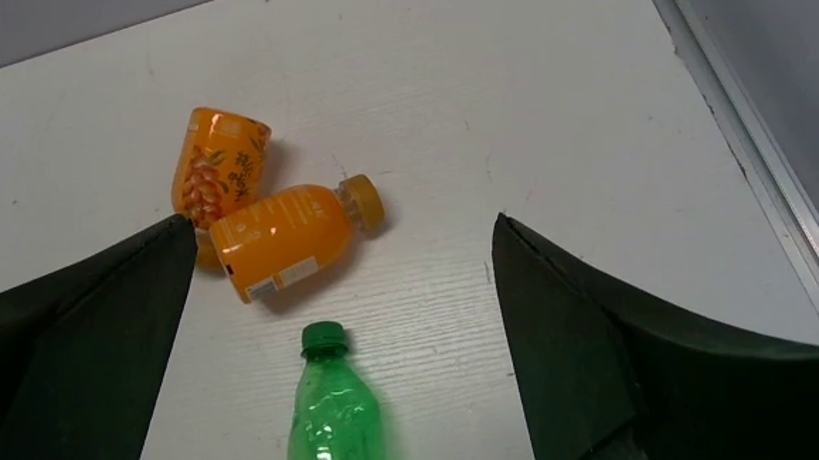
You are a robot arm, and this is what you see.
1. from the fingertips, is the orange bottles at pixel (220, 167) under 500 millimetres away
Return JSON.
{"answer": true}
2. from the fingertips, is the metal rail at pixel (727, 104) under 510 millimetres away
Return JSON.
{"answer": true}
